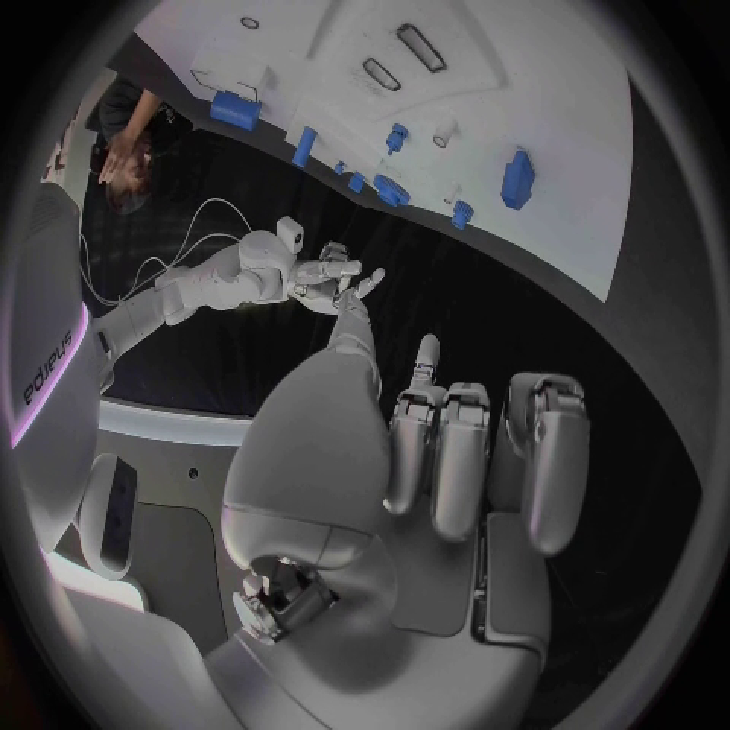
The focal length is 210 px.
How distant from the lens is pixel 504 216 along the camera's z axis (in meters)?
0.148

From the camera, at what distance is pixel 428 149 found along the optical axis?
133 millimetres

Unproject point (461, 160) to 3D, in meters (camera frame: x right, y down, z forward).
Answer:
(0.071, -0.124, 0.119)

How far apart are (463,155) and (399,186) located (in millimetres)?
156

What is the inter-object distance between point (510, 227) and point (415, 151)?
0.348ft

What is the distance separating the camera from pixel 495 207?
147 mm

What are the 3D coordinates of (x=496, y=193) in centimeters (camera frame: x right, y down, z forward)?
(10.4, -11.1, 12.7)

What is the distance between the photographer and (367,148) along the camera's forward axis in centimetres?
17.8

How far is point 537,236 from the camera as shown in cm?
13.3

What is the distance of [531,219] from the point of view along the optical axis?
12.1 cm

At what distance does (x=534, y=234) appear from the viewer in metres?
0.135

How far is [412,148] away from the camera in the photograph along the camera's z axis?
14.3 cm

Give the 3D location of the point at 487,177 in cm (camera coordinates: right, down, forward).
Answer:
(9.0, -11.3, 11.6)

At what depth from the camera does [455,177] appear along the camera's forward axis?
147mm
